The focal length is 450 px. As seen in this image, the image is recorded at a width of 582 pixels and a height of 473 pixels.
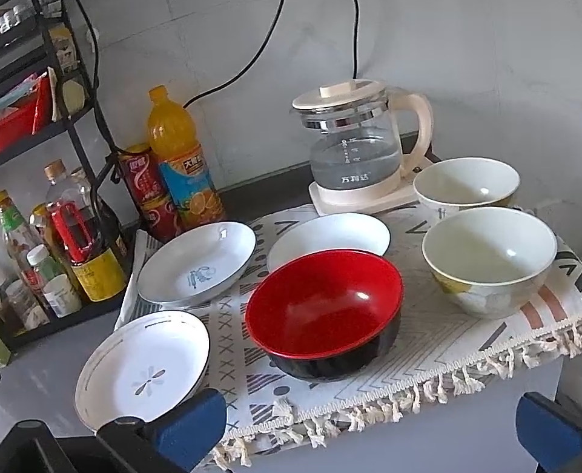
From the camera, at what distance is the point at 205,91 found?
2.658ft

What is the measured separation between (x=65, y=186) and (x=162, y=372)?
350 mm

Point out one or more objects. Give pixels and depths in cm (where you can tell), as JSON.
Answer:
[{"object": "patterned cloth", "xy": [442, 346], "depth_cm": 47.2}, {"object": "glass kettle", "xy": [360, 146]}]

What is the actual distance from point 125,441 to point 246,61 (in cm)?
80.5

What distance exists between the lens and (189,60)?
777 millimetres

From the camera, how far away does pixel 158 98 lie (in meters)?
0.735

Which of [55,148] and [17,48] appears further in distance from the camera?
[55,148]

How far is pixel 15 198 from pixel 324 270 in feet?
2.268

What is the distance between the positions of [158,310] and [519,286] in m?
0.529

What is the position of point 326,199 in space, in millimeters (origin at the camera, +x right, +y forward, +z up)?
(59, 771, 64)

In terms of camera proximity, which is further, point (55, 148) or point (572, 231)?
point (572, 231)

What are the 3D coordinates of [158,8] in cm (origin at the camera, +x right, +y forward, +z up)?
(-25.4, 71.9, 41.3)

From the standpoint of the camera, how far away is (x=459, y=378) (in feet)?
1.489

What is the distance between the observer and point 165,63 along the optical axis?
0.771 metres

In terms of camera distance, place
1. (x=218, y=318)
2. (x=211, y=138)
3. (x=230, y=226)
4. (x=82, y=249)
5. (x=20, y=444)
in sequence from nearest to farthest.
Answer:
(x=20, y=444)
(x=218, y=318)
(x=82, y=249)
(x=230, y=226)
(x=211, y=138)

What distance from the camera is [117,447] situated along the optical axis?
76 millimetres

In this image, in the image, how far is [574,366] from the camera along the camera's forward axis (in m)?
0.857

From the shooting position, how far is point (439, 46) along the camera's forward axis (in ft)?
2.711
